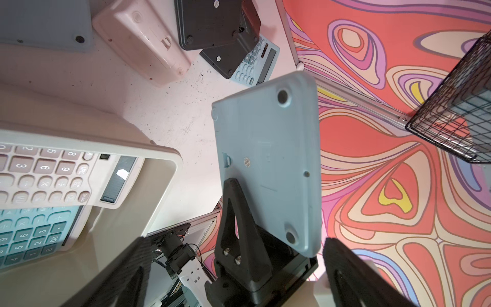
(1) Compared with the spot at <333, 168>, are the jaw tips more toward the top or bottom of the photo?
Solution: bottom
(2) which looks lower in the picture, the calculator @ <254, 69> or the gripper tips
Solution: the gripper tips
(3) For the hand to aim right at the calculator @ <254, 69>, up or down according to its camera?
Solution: up
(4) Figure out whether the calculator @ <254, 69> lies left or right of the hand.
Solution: right
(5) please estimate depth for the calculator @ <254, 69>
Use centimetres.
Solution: 46.0
